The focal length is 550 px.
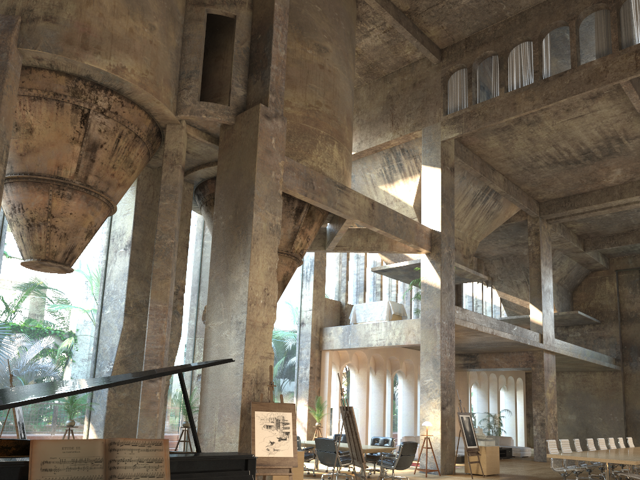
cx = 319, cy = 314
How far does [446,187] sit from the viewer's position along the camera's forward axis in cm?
1493

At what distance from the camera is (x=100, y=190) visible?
30.3 ft

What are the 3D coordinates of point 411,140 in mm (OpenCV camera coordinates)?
(2688, -5107, 16123)

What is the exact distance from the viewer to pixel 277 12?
972cm

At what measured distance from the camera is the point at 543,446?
18.9 metres

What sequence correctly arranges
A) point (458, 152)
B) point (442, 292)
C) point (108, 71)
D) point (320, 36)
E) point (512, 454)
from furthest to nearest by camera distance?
point (512, 454), point (458, 152), point (442, 292), point (320, 36), point (108, 71)

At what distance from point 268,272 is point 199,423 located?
8.92ft

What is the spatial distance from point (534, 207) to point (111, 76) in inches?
630

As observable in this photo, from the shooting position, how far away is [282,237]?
1212 centimetres

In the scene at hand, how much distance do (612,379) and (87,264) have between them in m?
37.1

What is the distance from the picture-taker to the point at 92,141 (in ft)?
28.9

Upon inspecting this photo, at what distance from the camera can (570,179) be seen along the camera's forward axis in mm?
18338

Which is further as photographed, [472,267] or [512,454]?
[472,267]

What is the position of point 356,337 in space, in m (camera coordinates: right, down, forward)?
(1.09, 0.70, 16.40)

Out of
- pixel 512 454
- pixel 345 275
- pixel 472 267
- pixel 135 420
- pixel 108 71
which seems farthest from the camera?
pixel 472 267

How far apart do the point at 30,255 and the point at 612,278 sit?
26.1 meters

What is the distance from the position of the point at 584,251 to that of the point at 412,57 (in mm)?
13191

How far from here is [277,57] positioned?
9603 millimetres

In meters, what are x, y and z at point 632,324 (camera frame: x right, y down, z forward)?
(14.91, 0.47, 26.23)

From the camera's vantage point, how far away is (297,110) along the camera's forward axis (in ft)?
38.0

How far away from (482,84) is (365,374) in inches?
407

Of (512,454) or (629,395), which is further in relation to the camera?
(629,395)

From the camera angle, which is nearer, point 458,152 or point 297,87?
point 297,87
